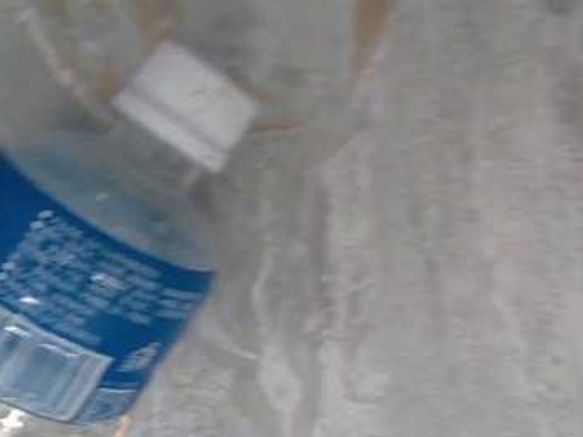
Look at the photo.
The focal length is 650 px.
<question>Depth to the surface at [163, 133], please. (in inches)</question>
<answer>Around 6.4 in.</answer>
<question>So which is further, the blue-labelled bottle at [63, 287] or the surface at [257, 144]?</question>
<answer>The surface at [257, 144].</answer>
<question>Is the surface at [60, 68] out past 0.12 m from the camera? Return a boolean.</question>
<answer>True</answer>
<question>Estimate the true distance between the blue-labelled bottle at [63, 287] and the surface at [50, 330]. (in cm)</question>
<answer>Around 1.0 cm.</answer>
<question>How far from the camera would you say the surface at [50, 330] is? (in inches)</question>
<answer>Around 5.8 in.</answer>
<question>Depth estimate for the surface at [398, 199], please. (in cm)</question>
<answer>Around 21.3 cm.</answer>
